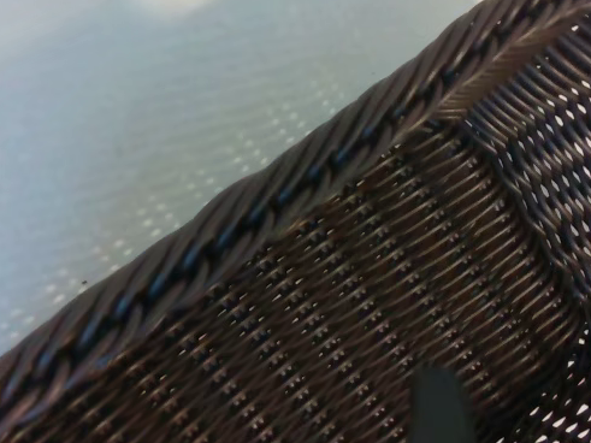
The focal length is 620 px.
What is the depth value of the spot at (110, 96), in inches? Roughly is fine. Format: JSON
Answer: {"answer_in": 9}
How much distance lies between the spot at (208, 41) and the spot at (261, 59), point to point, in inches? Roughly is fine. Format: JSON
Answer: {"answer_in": 1}
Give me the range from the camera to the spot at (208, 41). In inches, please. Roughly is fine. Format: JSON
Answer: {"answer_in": 10}
